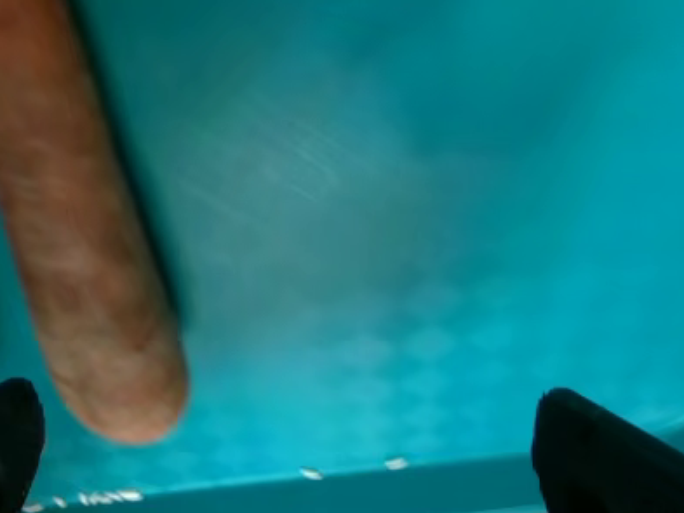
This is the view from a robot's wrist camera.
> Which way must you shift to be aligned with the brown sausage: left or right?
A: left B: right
A
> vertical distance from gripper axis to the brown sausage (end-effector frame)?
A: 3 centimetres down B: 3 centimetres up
B
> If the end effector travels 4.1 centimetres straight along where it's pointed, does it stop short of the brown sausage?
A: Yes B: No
B
